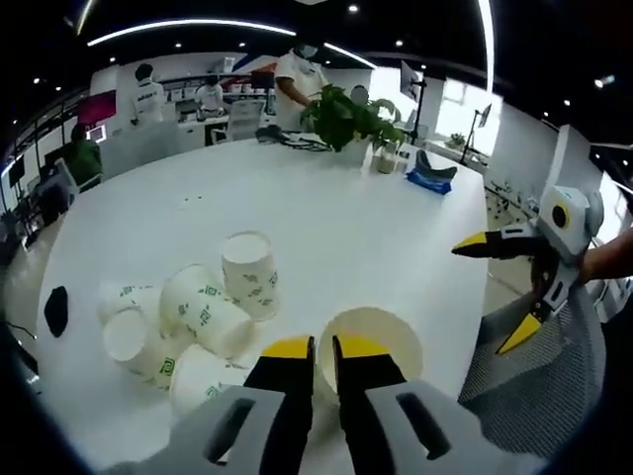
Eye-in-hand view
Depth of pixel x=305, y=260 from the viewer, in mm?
Approximately 315 mm.

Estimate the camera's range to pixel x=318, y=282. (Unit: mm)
Approximately 283 mm.

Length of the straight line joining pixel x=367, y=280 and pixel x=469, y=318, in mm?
Approximately 177 mm.

